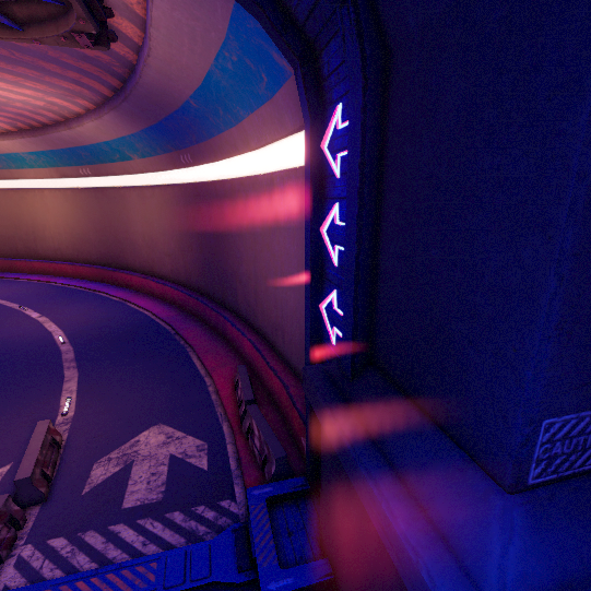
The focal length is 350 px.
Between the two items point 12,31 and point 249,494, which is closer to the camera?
point 249,494

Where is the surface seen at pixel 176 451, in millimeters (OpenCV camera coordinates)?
(-3410, 4525, 10049)

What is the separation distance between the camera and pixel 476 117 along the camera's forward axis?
2.78 metres

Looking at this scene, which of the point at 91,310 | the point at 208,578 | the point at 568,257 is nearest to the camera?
the point at 568,257

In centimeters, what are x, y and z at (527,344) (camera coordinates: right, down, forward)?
(166, 36, 242)

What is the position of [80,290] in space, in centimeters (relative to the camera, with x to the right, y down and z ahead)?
(-1705, -36, 2866)

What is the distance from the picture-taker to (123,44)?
1196 centimetres

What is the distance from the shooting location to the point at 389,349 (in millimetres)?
4428

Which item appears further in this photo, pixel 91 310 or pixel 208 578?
pixel 91 310

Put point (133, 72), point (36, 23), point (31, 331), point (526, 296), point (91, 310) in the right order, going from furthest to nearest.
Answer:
point (91, 310) → point (31, 331) → point (133, 72) → point (36, 23) → point (526, 296)

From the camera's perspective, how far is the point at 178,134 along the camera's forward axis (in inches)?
683

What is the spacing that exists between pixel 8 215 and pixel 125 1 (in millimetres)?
33102

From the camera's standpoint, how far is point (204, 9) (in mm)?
7458

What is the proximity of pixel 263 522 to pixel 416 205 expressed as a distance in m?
7.01

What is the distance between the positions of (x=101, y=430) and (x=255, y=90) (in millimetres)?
10966

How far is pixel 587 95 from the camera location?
6.44 ft

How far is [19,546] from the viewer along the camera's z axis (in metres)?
7.37

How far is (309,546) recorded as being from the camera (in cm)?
689

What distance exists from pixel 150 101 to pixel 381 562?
17149 millimetres

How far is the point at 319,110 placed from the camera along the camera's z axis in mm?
6041

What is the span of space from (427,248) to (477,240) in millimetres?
693

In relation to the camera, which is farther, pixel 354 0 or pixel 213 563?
pixel 213 563

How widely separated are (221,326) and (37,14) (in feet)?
40.9
